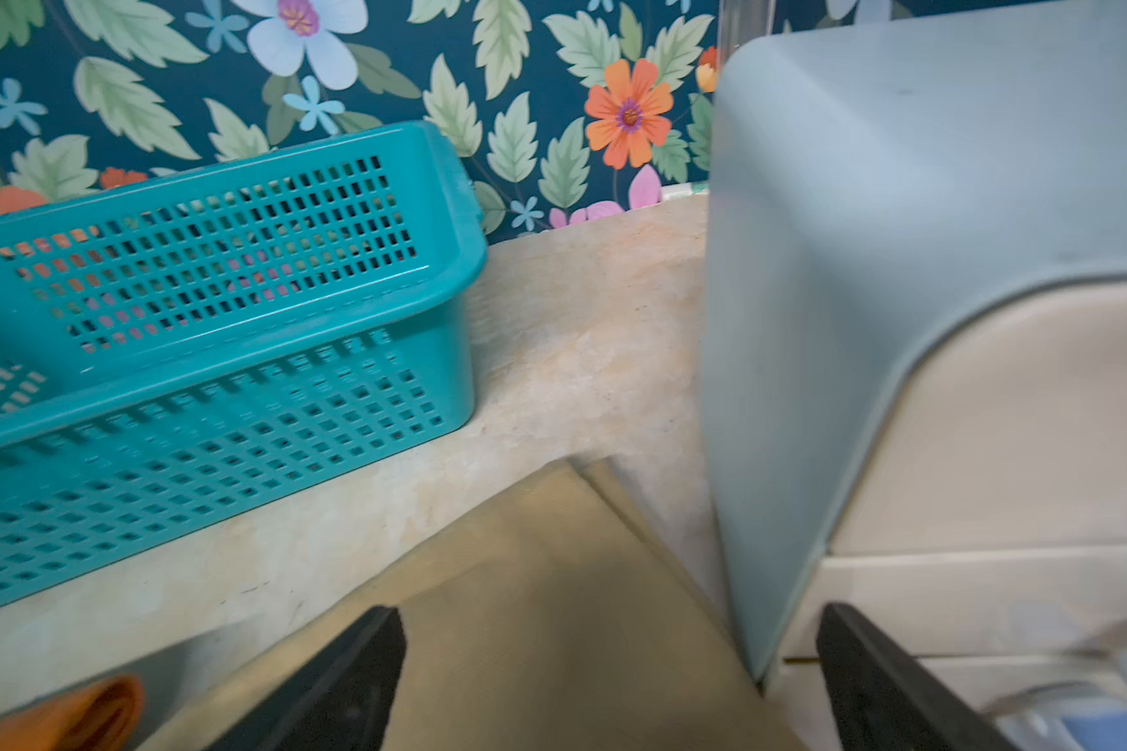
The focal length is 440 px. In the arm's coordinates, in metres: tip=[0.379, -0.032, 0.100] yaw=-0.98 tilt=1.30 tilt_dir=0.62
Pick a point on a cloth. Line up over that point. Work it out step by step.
Cloth: at (573, 670)
Going straight down, the gripper lands at: (620, 735)
Offset right in the picture ≈ -0.017 m
Offset up in the picture ≈ 0.019 m
Picture right, in the arm's axes = (cos(yaw), sin(yaw)) = (cos(-0.98), sin(-0.98)) = (0.557, -0.830)
Picture up, in the arm's axes = (-sin(yaw), cos(yaw)) = (0.830, 0.557)
Move = offset right × picture right + offset up × picture up = -0.017 × (0.557, -0.830) + 0.019 × (0.830, 0.557) = (0.006, 0.025) m
Target = tip + move = (0.379, -0.032) + (0.006, 0.025) = (0.385, -0.007) m
Distance to move = √(0.006² + 0.025²) = 0.026 m
Lined up to begin with (within 0.02 m)? 0.026 ≥ 0.02, so no
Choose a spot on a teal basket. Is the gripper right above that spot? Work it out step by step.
Teal basket: at (269, 299)
Going straight down, the gripper lands at: (620, 735)
Offset right in the picture ≈ -0.269 m
Offset up in the picture ≈ 0.268 m
Picture right, in the arm's axes = (cos(yaw), sin(yaw)) = (cos(-0.98), sin(-0.98)) = (0.557, -0.830)
Picture up, in the arm's axes = (-sin(yaw), cos(yaw)) = (0.830, 0.557)
Move = offset right × picture right + offset up × picture up = -0.269 × (0.557, -0.830) + 0.268 × (0.830, 0.557) = (0.073, 0.373) m
Target = tip + move = (0.379, -0.032) + (0.073, 0.373) = (0.452, 0.341) m
Distance to move = √(0.073² + 0.373²) = 0.380 m
Lined up (within 0.02 m)? 0.380 ≥ 0.02, so no
